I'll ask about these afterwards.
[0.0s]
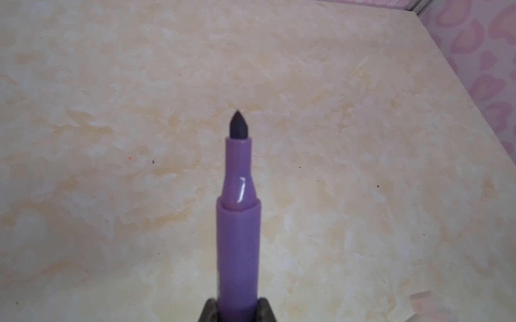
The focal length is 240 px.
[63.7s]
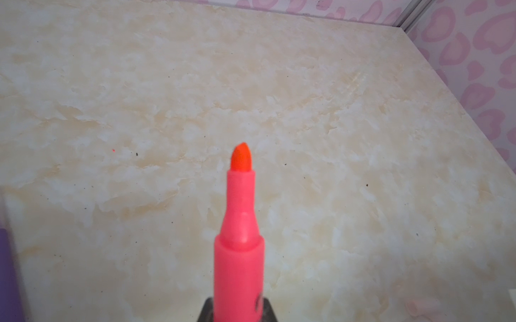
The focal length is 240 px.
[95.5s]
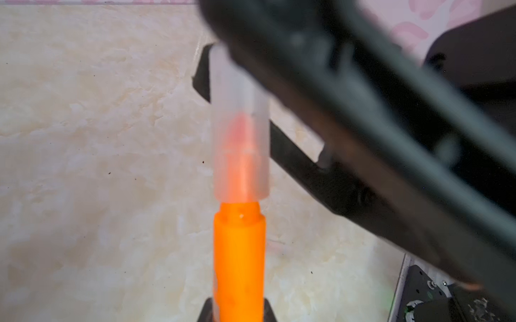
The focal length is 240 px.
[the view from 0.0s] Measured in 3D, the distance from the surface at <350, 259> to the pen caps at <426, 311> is 4.4 inches.
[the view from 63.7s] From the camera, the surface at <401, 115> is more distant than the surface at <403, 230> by 5.3 inches.
